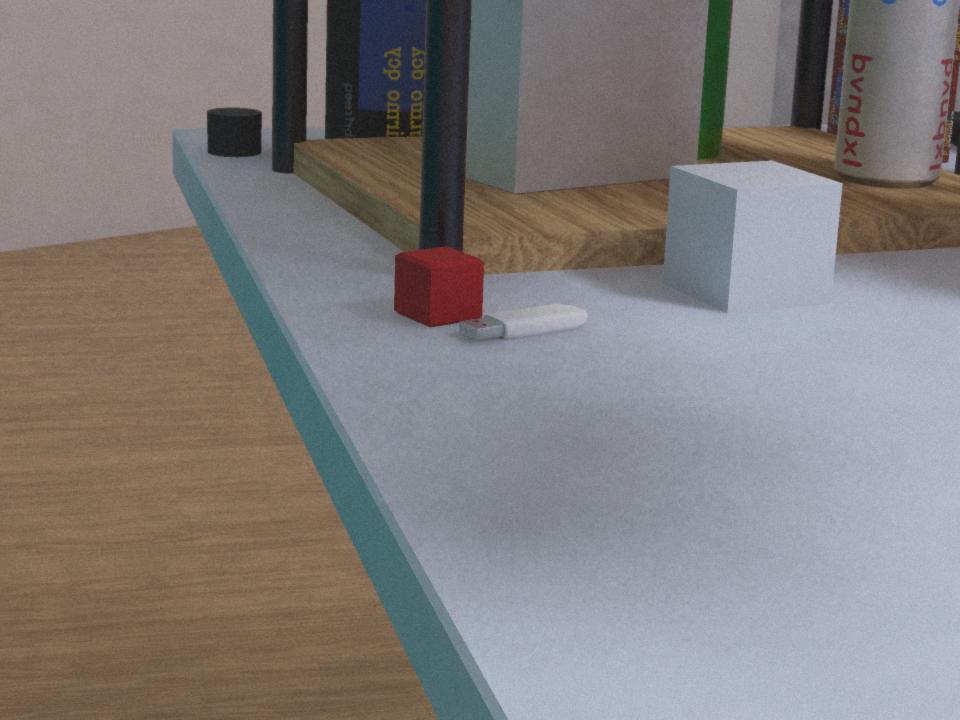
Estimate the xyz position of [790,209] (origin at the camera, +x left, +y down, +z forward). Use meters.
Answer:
(-0.124, -0.060, 0.727)

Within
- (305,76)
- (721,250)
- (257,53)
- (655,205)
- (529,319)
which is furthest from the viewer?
(257,53)

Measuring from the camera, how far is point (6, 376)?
2704 mm

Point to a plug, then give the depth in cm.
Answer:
[524, 322], 68.1 cm

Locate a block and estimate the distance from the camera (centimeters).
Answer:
(438,286), 68.7 centimeters

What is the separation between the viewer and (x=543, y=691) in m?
0.409

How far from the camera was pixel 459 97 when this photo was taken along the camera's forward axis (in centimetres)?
73.8

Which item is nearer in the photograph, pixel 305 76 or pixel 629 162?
pixel 629 162

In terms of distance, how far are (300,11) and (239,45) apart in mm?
2787

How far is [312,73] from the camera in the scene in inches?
149.73

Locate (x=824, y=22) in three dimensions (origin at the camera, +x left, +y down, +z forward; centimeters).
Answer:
(-20.0, -19.6, 106.0)

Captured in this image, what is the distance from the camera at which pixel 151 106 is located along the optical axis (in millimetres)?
3570

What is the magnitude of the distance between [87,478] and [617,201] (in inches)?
62.33

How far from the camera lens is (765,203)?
0.721m

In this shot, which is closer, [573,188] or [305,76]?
[573,188]

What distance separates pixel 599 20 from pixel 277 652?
1135 millimetres

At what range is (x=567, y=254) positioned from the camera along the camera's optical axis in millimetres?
786

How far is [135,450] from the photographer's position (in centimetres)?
242.0

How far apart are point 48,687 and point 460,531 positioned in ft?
4.477
